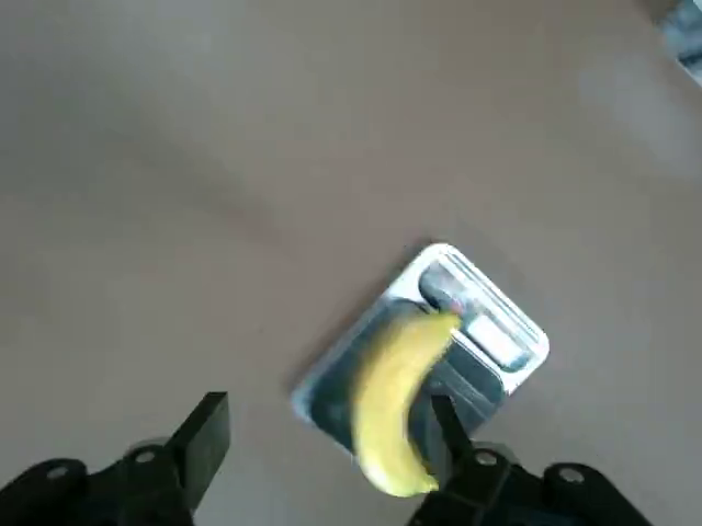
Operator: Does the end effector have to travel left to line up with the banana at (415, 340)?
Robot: Nope
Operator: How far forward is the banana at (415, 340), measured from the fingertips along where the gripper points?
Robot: 20.1 cm
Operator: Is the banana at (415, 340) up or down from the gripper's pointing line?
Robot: Down
